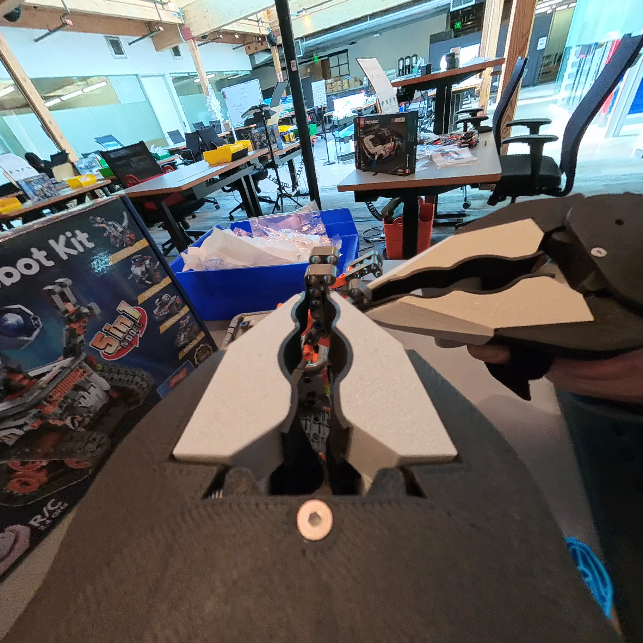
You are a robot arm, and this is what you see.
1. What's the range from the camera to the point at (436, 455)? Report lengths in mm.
~63 millimetres.
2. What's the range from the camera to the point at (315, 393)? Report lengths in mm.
~228 millimetres.
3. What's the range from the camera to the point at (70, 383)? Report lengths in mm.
~259 millimetres.
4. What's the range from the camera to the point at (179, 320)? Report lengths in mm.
~350 millimetres.
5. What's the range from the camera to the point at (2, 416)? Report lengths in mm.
~223 millimetres.
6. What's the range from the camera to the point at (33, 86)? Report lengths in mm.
~4682 millimetres.
